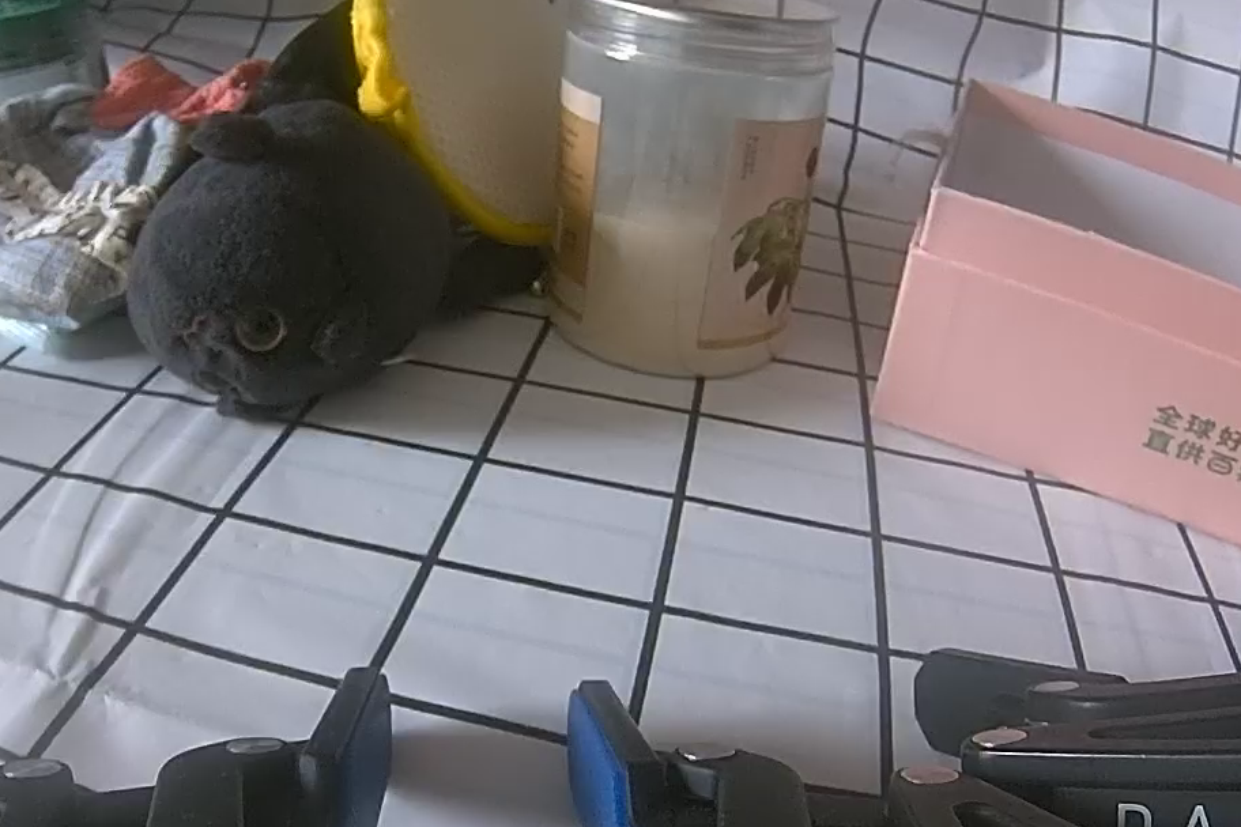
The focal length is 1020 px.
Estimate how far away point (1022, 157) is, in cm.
35.7
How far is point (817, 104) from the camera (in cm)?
23.7
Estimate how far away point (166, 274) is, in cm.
21.0
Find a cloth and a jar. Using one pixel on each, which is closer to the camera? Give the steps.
Cloth: at (15, 212), depth ~ 25.7 cm
Jar: at (696, 89), depth ~ 22.8 cm
Depths: 22.8 < 25.7
Answer: jar
